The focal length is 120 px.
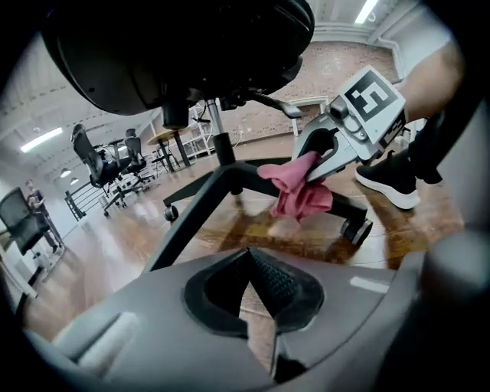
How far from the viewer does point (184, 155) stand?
6.996ft

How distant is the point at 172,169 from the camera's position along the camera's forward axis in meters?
2.133

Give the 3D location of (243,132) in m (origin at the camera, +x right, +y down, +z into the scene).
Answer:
(-0.076, -1.775, 3.124)

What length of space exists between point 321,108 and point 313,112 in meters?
0.232

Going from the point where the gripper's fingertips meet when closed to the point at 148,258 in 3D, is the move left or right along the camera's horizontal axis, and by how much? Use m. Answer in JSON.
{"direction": "left", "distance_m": 0.329}

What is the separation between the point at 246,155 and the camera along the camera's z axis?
1.500m

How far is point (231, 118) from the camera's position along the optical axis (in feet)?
9.903

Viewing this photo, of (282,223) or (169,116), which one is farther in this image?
(282,223)

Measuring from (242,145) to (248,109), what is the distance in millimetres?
1023

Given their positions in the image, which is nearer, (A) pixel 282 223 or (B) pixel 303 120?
(A) pixel 282 223

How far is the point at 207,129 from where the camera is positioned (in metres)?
3.227

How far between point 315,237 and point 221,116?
3836 millimetres

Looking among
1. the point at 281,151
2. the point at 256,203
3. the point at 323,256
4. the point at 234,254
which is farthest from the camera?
the point at 281,151

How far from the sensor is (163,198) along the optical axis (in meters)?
0.801

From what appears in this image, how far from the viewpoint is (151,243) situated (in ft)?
1.147

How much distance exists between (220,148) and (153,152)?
386.3 centimetres

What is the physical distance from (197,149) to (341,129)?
161.80 inches

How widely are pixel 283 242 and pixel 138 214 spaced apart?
36.84 inches

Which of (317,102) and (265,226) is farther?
(317,102)

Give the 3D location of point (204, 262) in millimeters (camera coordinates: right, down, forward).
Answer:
(-32, 53, 79)

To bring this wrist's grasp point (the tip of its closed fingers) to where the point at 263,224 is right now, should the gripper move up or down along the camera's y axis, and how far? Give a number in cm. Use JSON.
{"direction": "down", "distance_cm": 3.5}

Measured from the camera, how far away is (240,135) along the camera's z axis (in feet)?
10.496

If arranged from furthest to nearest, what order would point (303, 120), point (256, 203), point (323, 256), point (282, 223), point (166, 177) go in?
point (303, 120) > point (166, 177) > point (256, 203) > point (282, 223) > point (323, 256)

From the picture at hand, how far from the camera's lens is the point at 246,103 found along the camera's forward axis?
2698mm

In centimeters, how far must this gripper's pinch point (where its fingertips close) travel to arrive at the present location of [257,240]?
18.2

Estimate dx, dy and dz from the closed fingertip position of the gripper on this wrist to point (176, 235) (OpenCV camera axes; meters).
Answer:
(-0.153, 0.035, 0.105)

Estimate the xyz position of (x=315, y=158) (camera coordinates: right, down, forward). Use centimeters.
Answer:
(11.8, -5.9, 17.5)
